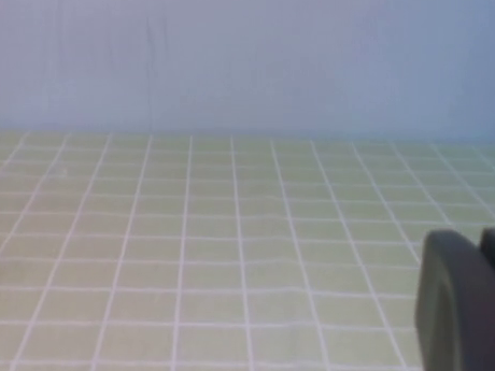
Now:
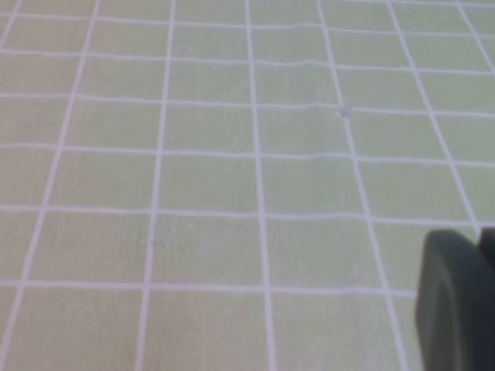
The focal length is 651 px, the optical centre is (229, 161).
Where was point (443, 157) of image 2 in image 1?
out of view
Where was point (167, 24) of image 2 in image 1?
[172, 325]
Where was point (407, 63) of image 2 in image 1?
[397, 361]
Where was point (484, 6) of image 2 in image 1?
hidden
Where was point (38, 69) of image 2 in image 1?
out of view
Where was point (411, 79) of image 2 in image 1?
out of view
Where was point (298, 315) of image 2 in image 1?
out of view
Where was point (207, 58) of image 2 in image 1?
[209, 361]
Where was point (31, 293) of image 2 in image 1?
out of view
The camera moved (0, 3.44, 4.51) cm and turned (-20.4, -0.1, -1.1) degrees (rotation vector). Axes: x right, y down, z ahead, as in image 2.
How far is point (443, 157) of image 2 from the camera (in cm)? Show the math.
Same point in image 1: out of view, so can't triangulate
Depth: about 33.2 cm
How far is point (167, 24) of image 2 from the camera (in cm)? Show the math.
Same point in image 1: (172, 325)
Lens distortion: small
With the camera's turn undone = (172, 325) rotated by (20.4, 0.1, 1.1) degrees = (174, 89)
Disparity in y = 89 - 24 = 65 px
Pixels from centre = 89 - 161 = -72 px
Depth = (focal length * move down - pixels from centre * move ahead) / disparity = (651 * 3.44 - (-72) * 4.51) / 65 = (2239.44 - (-324.72)) / 65 = 2564.16 / 65 = 39.4 cm
